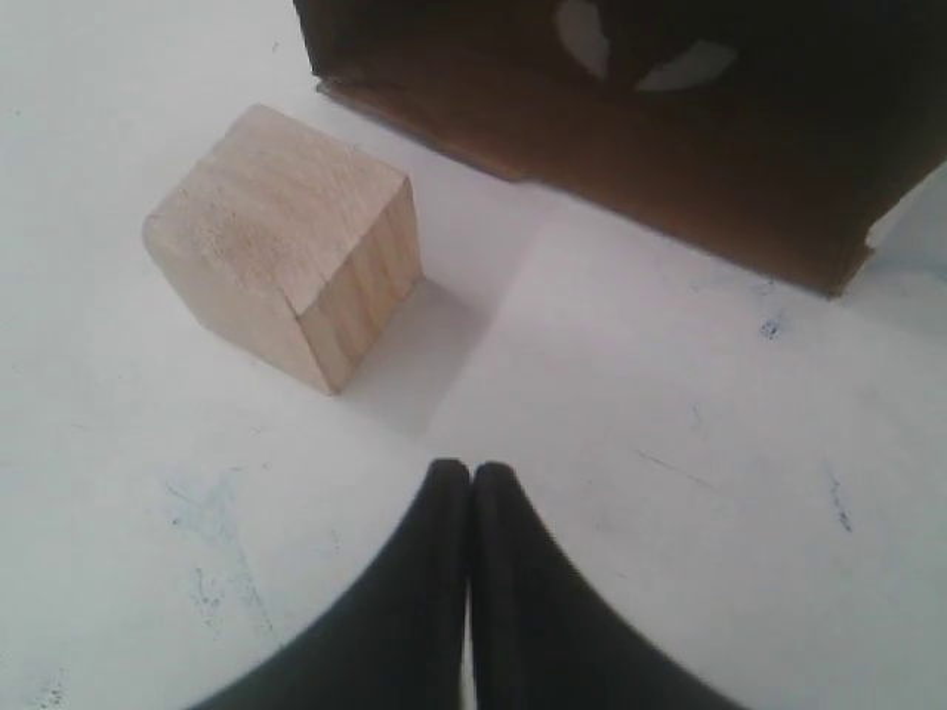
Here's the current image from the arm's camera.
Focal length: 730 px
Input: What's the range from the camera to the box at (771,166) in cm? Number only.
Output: 30.7
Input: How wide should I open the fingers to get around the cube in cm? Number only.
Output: 8.3
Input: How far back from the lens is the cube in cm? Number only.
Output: 22.0
